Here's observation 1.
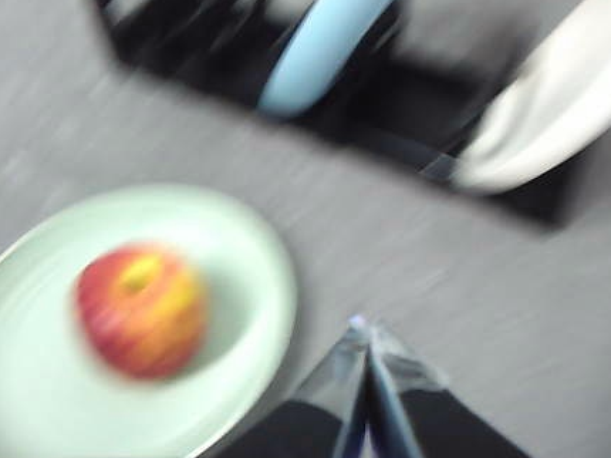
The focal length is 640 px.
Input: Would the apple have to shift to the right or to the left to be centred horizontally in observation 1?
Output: Right.
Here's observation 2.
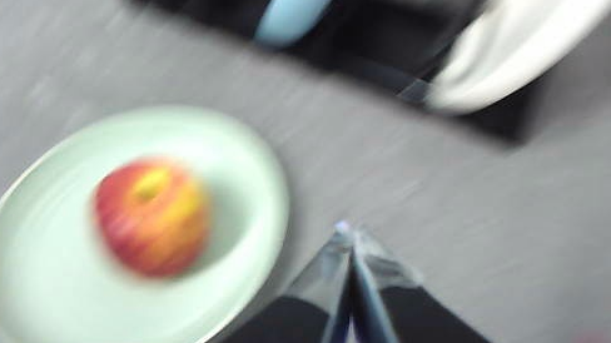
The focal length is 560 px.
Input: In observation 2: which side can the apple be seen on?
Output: Left.
